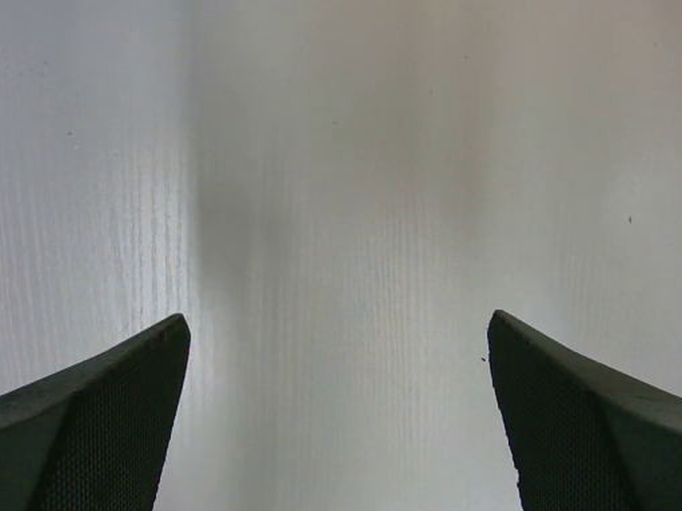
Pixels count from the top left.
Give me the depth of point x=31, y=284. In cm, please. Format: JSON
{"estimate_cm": 24.7}

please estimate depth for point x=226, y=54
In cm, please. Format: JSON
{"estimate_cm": 25.0}

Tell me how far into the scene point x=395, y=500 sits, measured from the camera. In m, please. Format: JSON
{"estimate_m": 0.300}

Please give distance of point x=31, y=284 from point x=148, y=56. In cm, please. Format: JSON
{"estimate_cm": 12.2}

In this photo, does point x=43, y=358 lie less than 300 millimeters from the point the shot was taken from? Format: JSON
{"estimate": true}

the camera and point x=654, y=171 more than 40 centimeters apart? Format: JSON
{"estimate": false}

